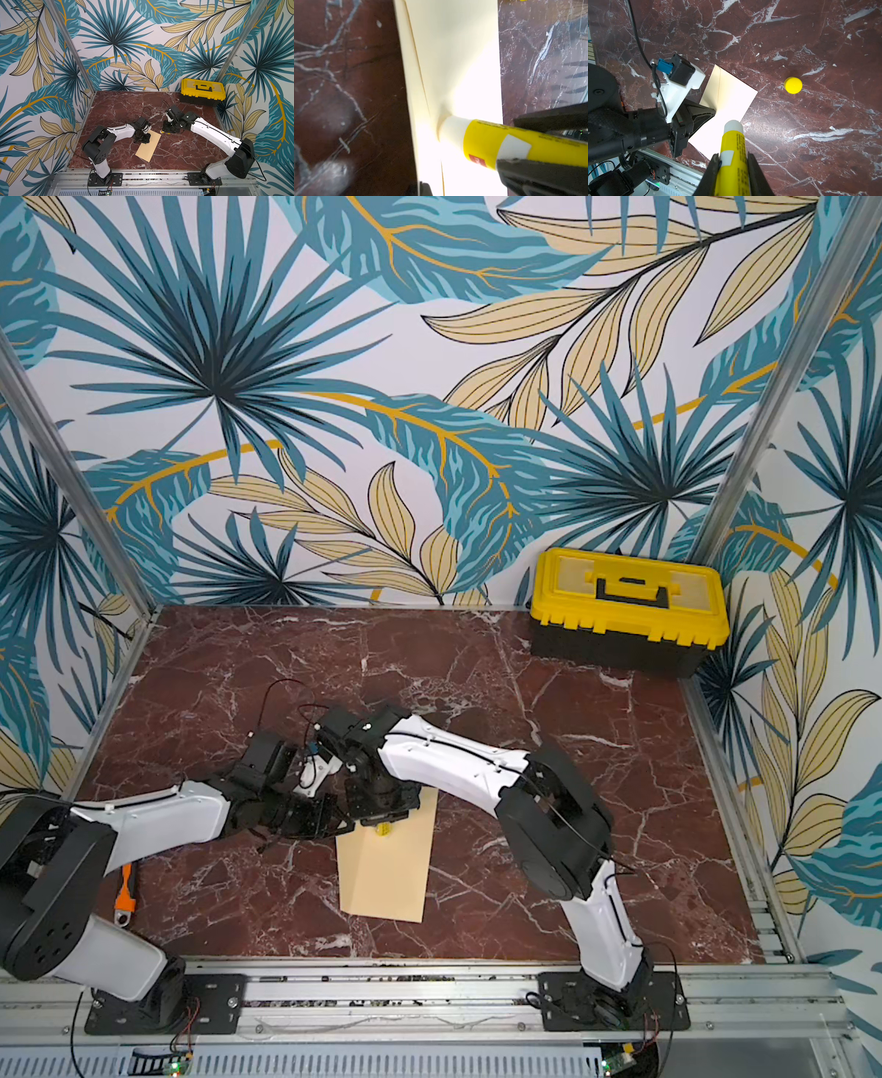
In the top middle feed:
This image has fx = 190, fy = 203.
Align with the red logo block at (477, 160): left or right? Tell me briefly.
Hmm, right.
